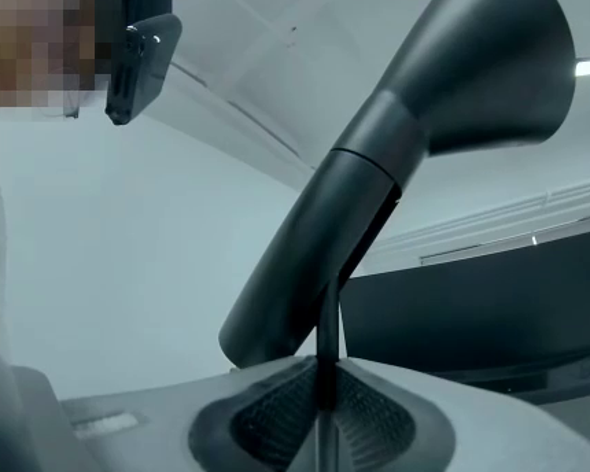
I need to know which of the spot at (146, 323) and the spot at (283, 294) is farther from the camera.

the spot at (146, 323)

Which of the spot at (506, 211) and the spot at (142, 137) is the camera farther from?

the spot at (506, 211)

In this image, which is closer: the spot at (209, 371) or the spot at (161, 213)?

the spot at (209, 371)

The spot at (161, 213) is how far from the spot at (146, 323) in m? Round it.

0.7 meters

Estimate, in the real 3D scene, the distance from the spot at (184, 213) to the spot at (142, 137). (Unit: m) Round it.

0.7 meters

